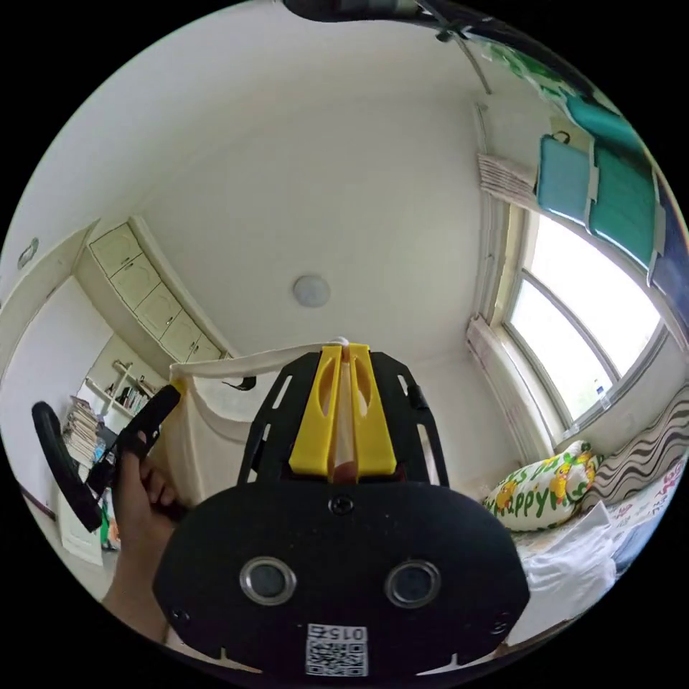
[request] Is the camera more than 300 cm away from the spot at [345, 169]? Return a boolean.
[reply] false
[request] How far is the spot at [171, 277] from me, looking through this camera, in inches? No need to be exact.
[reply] approx. 67 in
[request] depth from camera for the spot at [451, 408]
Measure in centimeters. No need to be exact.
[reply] approx. 251 cm
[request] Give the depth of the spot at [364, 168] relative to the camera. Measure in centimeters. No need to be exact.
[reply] approx. 128 cm
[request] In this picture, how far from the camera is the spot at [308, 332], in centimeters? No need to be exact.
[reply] approx. 255 cm
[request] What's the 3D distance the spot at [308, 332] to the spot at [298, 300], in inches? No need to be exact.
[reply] approx. 19 in
